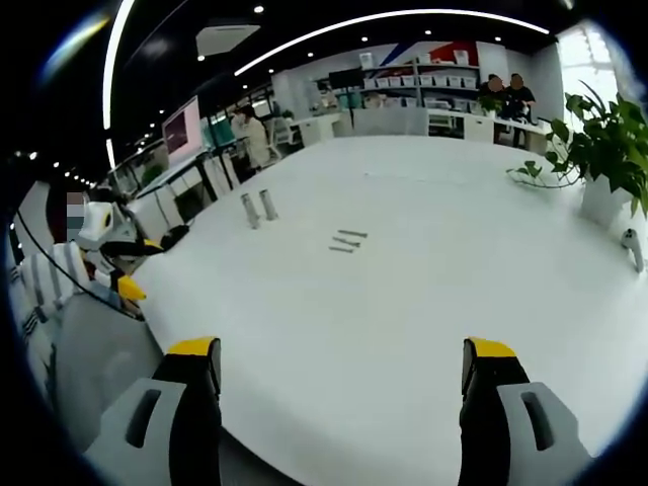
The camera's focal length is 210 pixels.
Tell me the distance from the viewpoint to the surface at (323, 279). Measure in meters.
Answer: 0.279 metres
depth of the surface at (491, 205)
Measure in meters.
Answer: 0.342 metres
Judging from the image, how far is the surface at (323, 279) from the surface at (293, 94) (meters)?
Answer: 5.889 metres
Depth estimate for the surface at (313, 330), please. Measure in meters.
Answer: 0.221 metres
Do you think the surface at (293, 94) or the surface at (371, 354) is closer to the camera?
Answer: the surface at (371, 354)
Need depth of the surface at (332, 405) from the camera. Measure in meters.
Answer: 0.152 metres
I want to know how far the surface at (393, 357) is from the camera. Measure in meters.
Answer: 0.179 metres
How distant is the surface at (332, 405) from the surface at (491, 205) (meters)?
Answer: 0.432 metres
